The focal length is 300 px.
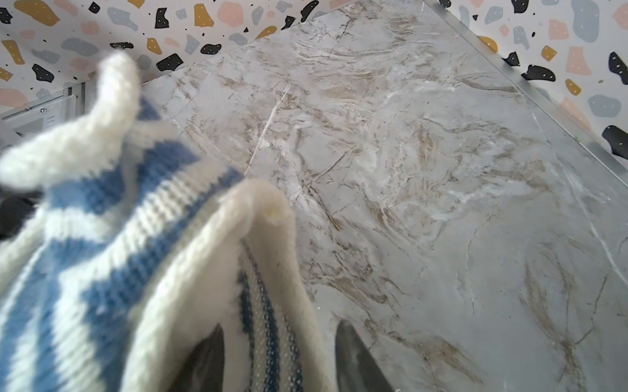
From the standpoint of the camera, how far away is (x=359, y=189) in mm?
466

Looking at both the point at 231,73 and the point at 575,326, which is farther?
the point at 231,73

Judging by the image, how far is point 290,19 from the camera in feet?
2.258

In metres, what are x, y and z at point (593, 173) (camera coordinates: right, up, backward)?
(0.379, 0.033, -0.465)

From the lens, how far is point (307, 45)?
1.982ft

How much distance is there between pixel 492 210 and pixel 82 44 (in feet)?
2.540

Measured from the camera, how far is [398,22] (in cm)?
61.9

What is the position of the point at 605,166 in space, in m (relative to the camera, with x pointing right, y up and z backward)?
(0.404, 0.043, -0.476)

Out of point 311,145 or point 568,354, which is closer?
point 568,354

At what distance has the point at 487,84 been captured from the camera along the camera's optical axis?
1.771 feet

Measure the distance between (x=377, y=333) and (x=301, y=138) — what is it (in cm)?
28.6

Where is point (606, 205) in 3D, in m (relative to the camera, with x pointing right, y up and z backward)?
(0.375, -0.007, -0.445)

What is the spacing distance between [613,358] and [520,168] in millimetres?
219

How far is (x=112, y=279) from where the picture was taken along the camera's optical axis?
0.069 m

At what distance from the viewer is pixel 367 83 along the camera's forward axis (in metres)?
0.553

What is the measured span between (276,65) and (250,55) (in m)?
0.066

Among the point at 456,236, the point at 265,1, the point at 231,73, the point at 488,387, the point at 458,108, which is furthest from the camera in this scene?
the point at 265,1

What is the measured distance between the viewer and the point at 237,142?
0.510 metres

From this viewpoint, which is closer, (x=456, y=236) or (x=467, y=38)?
(x=456, y=236)

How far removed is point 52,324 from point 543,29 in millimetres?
666

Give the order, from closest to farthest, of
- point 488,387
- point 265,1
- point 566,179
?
point 488,387 < point 566,179 < point 265,1

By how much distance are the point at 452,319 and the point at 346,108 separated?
32.8 centimetres

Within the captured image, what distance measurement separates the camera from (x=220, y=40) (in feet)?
2.151
